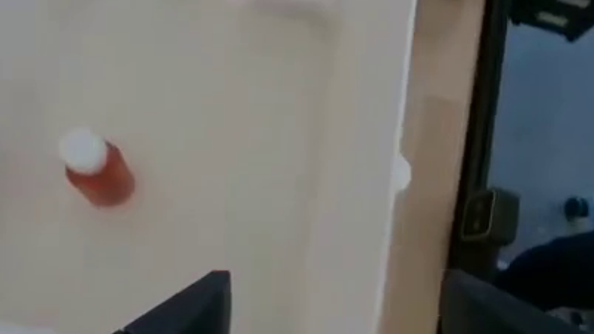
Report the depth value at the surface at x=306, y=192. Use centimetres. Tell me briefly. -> The distance from the camera to the surface at x=306, y=192 is 45.4 centimetres.
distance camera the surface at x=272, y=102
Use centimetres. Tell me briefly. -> Seen from the camera, the surface at x=272, y=102 lies at a depth of 47.6 centimetres.
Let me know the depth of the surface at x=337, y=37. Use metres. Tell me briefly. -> Looking through the camera, the surface at x=337, y=37 is about 0.490 metres away.
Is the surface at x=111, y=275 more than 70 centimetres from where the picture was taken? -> Nope.
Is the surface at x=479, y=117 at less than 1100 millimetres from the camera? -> Yep.
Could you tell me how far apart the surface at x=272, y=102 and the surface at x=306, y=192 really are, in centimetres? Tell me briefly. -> From the surface at x=272, y=102 to the surface at x=306, y=192 it is 9.6 centimetres.
